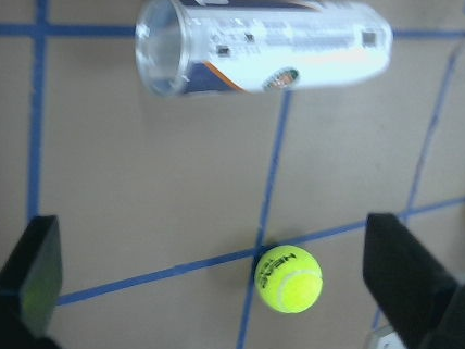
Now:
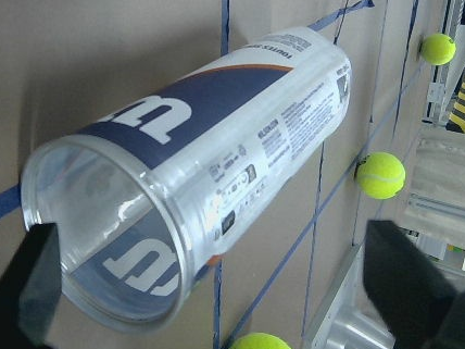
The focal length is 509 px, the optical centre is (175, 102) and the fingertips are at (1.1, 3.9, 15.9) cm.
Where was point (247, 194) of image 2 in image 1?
[243, 48]
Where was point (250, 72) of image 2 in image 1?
[285, 3]
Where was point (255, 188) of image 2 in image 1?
[252, 49]
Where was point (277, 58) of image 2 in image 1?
[315, 5]
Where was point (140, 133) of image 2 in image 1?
out of view
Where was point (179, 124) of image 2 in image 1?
[217, 3]
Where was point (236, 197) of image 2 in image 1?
[233, 44]
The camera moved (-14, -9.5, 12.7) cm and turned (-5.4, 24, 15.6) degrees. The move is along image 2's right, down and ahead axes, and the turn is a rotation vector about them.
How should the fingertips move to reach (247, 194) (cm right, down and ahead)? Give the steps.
In image 1: (243, 48)
Lens distortion: small
Corrected for the turn = (243, 48) rotated by (5.4, -24, -15.6) degrees = (2, 9)
Shift in x = 2 - 247 = -245 px
Pixels from centre = 2 - 175 = -173 px
Depth = (focal length · move right - pixels from centre · move ahead) / shift = (509 · (-14) - (-173) · 12.7) / (-245) = (-7126 - (-2197.1)) / (-245) = -4928.9 / (-245) = 20.1 cm
Right of the camera = (x - centre x) · depth / focal length = (247 - 175) · 20.1 / 509 = 2.8 cm
Down from the camera = (y - centre y) · depth / focal length = (194 - 102) · 20.1 / 509 = 3.6 cm
From the fingertips = (right, down, depth) - fingertips = (2.8, 3.6, 20.1) - (1.1, 3.9, 15.9) = (1.7, -0.3, 4.2) cm
Is that point where the fingertips would close? no
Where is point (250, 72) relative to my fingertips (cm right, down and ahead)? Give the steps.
In image 1: (285, 3)
Lens distortion: small
Corrected for the turn = (285, 3) rotated by (5.4, -24, -15.6) degrees = (32, -46)
Shift in x = 32 - 250 = -218 px
Pixels from centre = 32 - 175 = -143 px
Depth = (focal length · move right - pixels from centre · move ahead) / shift = (509 · (-14) - (-143) · 12.7) / (-218) = (-7126 - (-1816.1)) / (-218) = -5309.9 / (-218) = 24.4 cm
Right of the camera = (x - centre x) · depth / focal length = (250 - 175) · 24.4 / 509 = 3.6 cm
Down from the camera = (y - centre y) · depth / focal length = (72 - 102) · 24.4 / 509 = -1.4 cm
From the fingertips = (right, down, depth) - fingertips = (3.6, -1.4, 24.4) - (1.1, 3.9, 15.9) = (2.5, -5.3, 8.5) cm
Is that point where the fingertips would close? no
